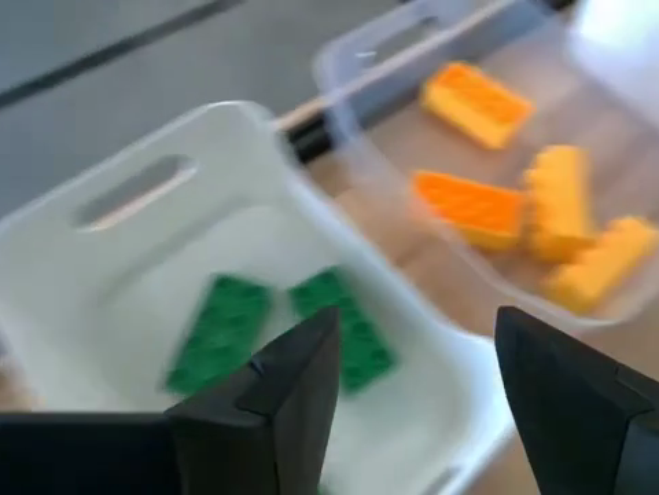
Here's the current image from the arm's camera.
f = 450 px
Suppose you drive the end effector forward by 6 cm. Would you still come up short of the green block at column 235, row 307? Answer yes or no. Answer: yes
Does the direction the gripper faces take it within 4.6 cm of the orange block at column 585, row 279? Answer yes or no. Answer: no
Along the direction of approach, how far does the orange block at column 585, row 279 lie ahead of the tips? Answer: 12.2 cm
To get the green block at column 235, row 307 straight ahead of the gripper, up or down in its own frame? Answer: down
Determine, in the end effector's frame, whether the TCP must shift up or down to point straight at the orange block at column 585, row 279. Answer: down
